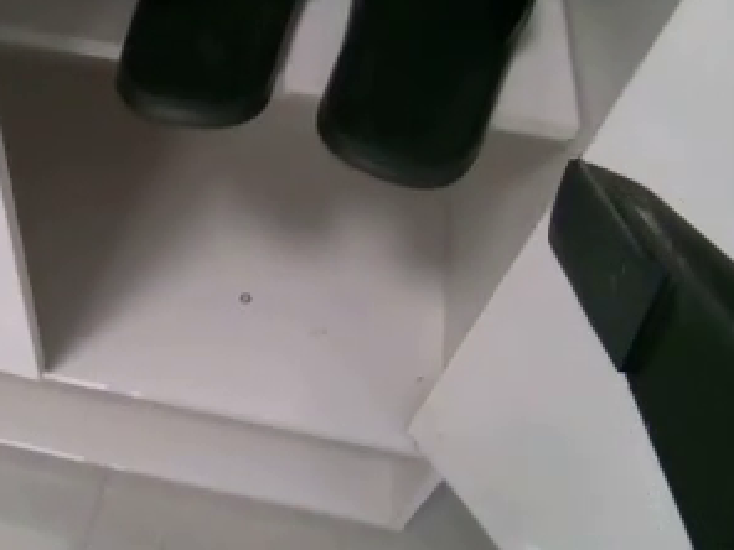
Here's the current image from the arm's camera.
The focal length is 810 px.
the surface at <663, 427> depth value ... 12 centimeters
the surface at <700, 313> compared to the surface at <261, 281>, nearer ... The surface at <700, 313>
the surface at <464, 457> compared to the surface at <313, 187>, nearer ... The surface at <464, 457>
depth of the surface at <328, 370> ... 52 centimeters
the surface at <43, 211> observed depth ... 54 centimeters
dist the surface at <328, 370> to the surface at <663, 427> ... 40 centimeters
